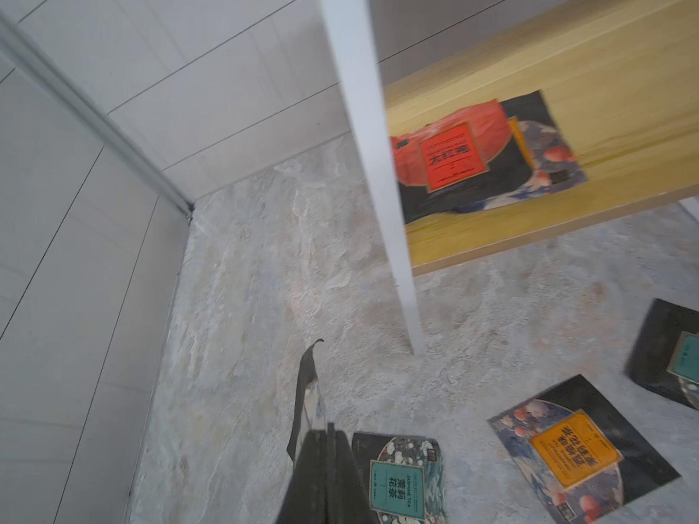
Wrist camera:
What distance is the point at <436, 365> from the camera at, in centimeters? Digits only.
30.3
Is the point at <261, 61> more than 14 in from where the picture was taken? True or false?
True
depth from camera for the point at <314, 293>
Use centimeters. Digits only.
39.5
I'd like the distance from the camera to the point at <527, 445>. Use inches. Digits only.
9.9
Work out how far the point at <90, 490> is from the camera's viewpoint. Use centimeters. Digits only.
34.0
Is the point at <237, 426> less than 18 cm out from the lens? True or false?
False
